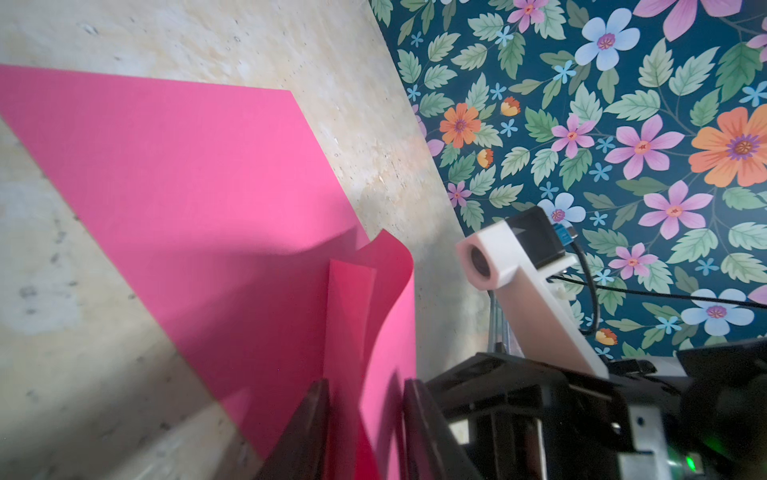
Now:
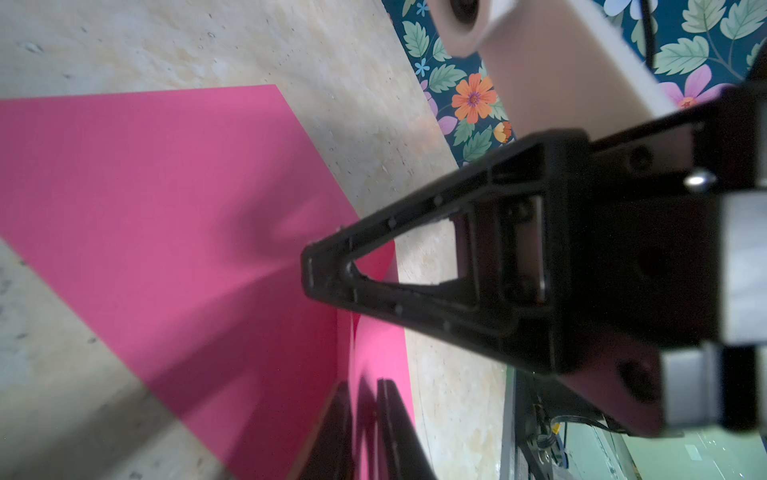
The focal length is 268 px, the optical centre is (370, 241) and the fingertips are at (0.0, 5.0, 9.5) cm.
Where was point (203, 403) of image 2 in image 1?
[223, 369]
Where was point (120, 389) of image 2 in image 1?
[154, 345]
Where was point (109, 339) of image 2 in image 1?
[145, 298]
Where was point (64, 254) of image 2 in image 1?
[111, 215]
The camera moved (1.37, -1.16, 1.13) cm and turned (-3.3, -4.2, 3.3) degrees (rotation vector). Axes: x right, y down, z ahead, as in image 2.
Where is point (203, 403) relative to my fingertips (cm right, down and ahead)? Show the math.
Match in image 1: (223, 369)
Lens distortion: small
With the camera's turn undone = (223, 369) rotated by (3.3, 4.2, -3.3) degrees = (258, 354)
Disparity in x = 258 - 203 = 55 px
Pixels from centre = 258 - 370 = -112 px
Depth = (focal length * move right - pixels from centre * move ahead) / disparity = (268 * 1.37 - (-112) * 1.13) / 55 = (367.16 - (-126.56)) / 55 = 493.72 / 55 = 9.0 cm
Right of the camera: about -5.6 cm
Down from the camera: about 5.1 cm
Offset = (right, down, depth) - fingertips = (-5.6, 5.1, 9.0) - (0.0, 5.0, 9.5) = (-5.6, 0.1, -0.5) cm
Between the fingers? no
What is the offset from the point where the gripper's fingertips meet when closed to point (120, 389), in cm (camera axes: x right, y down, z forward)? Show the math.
Match in image 1: (154, 345)
Lens distortion: small
With the camera's turn undone = (154, 345) rotated by (3.3, 4.2, -3.3) degrees = (194, 333)
Disparity in x = 194 - 120 = 74 px
Pixels from centre = 194 - 370 = -176 px
Depth = (focal length * move right - pixels from centre * move ahead) / disparity = (268 * 1.37 - (-176) * 1.13) / 74 = (367.16 - (-198.88)) / 74 = 566.04 / 74 = 7.6 cm
Right of the camera: about -7.2 cm
Down from the camera: about 4.0 cm
Offset = (right, down, depth) - fingertips = (-7.2, 4.0, 7.6) - (0.0, 5.0, 9.5) = (-7.2, -1.0, -1.9) cm
Between the fingers? no
